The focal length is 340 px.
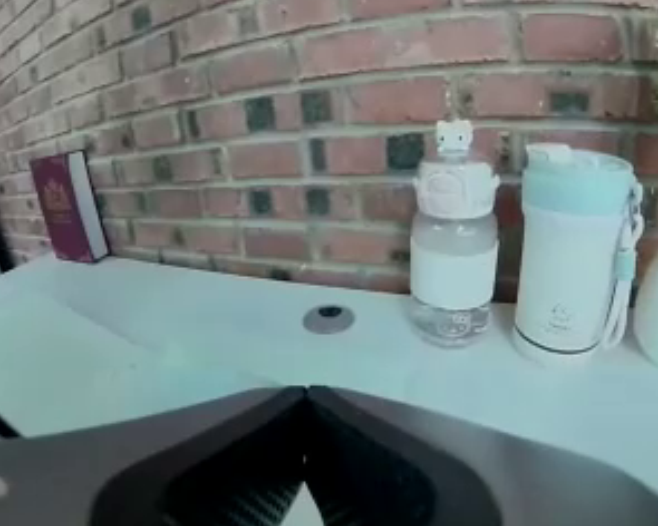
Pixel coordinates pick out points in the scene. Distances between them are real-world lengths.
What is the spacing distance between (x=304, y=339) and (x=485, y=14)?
0.38 metres

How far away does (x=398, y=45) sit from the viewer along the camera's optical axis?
0.30 m

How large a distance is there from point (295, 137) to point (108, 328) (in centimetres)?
35.0

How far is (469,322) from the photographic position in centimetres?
29.6

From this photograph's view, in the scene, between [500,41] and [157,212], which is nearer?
[500,41]

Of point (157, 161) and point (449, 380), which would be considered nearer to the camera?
point (449, 380)

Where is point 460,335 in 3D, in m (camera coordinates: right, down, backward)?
(0.122, 0.068, -0.304)

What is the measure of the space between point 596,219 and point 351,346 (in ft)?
0.79

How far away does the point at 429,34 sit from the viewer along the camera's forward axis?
28.9 cm

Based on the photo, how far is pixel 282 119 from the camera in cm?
38.2

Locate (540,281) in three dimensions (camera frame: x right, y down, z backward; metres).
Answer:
(0.170, 0.018, -0.250)

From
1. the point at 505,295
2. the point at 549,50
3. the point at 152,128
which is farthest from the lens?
the point at 152,128

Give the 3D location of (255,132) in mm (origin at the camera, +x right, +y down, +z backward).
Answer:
(-93, -165, -401)

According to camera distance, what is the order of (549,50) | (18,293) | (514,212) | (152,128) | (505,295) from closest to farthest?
(549,50) → (514,212) → (505,295) → (152,128) → (18,293)

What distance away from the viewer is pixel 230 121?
404 millimetres

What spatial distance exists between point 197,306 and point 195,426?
1.252ft

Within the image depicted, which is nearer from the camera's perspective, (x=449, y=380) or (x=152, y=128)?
(x=449, y=380)

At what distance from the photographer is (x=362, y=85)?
0.34 m

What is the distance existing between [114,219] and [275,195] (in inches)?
14.26

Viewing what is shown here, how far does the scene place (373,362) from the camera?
0.31 metres

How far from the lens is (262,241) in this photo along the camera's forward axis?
1.550 ft

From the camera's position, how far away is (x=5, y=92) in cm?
54.2

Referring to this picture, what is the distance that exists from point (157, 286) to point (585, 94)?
1.972 feet
